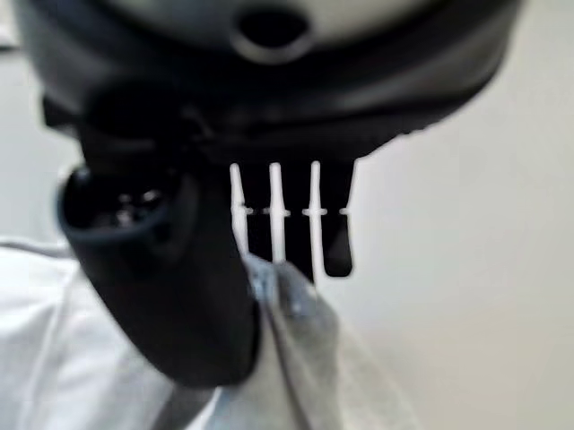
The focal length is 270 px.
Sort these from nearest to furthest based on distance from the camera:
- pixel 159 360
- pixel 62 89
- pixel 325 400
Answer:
1. pixel 62 89
2. pixel 159 360
3. pixel 325 400

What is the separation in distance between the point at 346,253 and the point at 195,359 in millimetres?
72

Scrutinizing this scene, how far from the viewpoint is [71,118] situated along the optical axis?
5.1 cm

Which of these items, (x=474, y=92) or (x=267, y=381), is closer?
(x=474, y=92)

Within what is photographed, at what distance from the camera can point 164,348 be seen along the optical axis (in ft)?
0.236

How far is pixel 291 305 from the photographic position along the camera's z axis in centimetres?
11.1

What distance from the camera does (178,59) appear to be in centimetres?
4.9

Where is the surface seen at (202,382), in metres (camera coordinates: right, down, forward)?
(-0.027, 0.051, 0.087)

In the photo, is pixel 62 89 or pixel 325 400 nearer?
pixel 62 89

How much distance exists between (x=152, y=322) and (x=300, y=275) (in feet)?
0.209

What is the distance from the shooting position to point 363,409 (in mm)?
110

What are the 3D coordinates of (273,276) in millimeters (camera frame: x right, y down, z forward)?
(-5, 22, 114)

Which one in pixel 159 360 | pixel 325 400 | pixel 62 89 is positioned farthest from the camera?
pixel 325 400

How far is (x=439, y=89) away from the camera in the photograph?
56 mm

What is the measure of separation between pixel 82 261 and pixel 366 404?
0.115 m

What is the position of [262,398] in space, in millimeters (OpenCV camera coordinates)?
(-9, 62, 97)

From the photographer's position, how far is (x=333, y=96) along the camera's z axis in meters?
0.053

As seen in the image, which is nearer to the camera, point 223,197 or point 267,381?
point 223,197

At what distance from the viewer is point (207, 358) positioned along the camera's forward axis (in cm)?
8.0

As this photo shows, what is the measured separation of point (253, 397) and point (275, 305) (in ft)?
0.105

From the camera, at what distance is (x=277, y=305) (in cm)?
11.0

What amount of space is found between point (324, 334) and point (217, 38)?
10.5 centimetres
